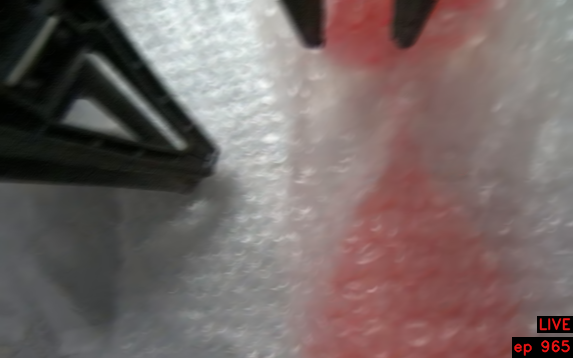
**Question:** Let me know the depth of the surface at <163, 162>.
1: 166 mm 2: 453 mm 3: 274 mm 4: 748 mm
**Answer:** 1

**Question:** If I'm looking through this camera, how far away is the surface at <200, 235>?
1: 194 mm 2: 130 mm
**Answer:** 1

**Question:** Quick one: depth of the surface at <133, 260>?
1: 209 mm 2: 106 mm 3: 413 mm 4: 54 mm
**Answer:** 1

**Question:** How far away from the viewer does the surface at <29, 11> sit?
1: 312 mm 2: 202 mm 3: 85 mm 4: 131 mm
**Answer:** 4

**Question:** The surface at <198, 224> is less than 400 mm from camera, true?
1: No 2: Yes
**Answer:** 2

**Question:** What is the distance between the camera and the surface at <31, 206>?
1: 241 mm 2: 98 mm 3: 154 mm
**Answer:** 1

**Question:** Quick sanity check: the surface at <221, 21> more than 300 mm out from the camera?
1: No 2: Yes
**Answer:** 1

